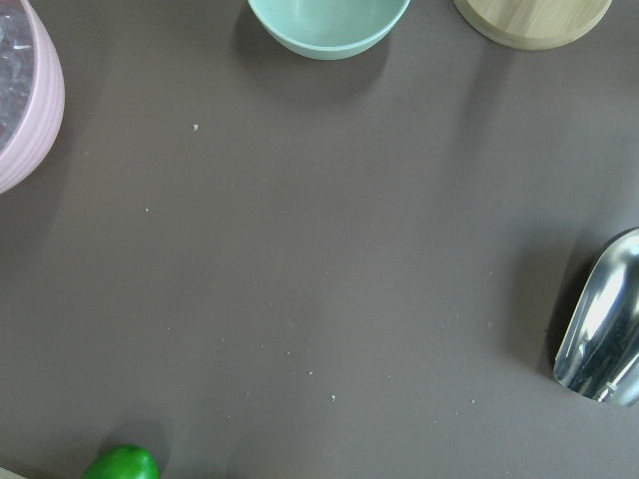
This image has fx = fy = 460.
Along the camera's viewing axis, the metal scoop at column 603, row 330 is 36.3 cm out.
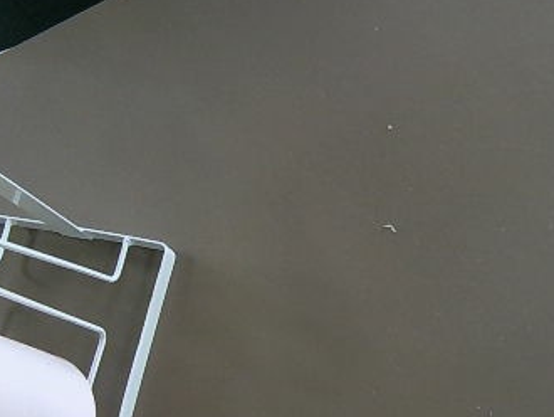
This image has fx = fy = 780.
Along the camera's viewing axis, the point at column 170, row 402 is 43.8 cm out.
